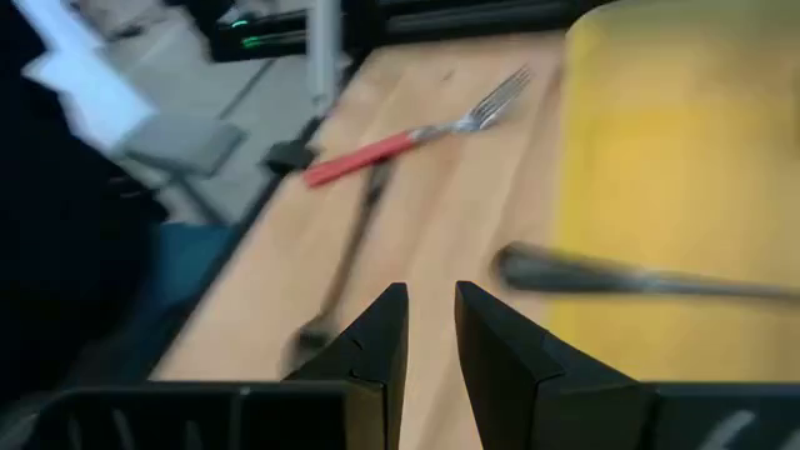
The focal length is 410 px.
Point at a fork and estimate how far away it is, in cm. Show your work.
Location: (481, 118)
Opposite edges: (315, 187), (522, 89)
Apparent size = sqrt((522 - 315)^2 + (187 - 89)^2) = 229 px
True size: about 18.5 cm
Distance = focal length * true size / apparent size = 410 * 18.5 / 229 = 33.1 cm
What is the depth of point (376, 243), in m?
0.279
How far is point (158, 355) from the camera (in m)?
0.286
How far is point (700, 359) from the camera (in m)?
0.172
